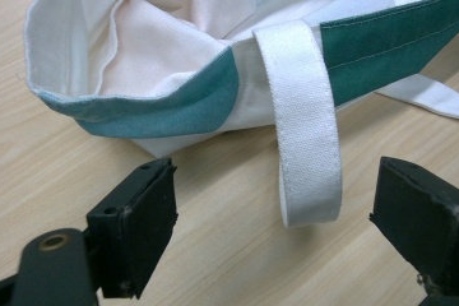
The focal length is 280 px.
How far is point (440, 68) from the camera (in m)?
0.21
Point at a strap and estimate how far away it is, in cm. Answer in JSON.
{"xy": [309, 145], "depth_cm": 10.3}
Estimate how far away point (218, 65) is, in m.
0.14
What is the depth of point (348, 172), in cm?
17.6
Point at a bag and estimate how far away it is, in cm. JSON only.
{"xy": [168, 73], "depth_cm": 17.7}
